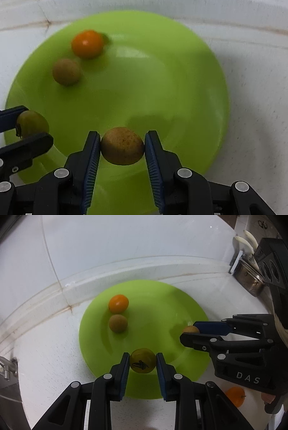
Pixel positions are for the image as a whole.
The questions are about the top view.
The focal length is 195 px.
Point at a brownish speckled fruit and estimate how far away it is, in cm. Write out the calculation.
Position in the image: (122, 146)
Endpoints: (122, 126), (122, 165)
Span in pixels = 165 - 126 = 39 px
Physical span ≈ 2.4 cm
Distance = focal length × physical span / span in pixels = 195 × 2.4 / 39 = 12.0 cm
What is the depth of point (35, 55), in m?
0.216
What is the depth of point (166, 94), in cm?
17.4
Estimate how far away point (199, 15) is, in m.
0.216
